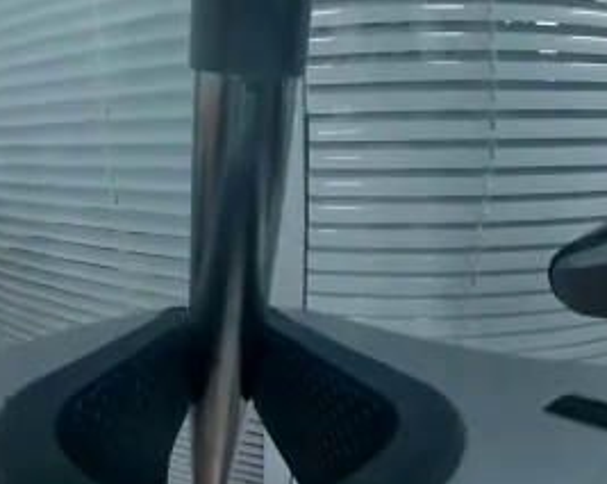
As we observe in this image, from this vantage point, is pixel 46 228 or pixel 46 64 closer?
pixel 46 64

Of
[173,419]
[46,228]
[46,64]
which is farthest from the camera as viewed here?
[46,228]

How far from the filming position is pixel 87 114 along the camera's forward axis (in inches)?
9.87

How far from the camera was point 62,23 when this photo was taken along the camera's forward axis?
21.3 centimetres

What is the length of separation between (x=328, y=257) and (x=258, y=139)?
230mm

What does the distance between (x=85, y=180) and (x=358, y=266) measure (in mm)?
259

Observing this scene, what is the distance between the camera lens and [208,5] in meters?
0.051

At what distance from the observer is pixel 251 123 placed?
6.4cm

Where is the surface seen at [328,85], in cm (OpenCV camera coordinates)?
(2.2, -11.2, 23.3)

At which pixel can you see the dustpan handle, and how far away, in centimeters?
(244, 26), 5.3 centimeters

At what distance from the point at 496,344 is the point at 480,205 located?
0.143 metres

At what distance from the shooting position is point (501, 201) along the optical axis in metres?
0.268

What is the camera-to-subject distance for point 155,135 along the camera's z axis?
0.257 metres

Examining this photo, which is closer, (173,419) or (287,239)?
(173,419)

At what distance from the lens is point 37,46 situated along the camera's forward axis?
22.1 cm

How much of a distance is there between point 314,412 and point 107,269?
303mm

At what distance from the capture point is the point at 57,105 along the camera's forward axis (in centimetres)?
24.7

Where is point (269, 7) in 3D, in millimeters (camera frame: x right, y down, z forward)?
(-5, -41, 51)
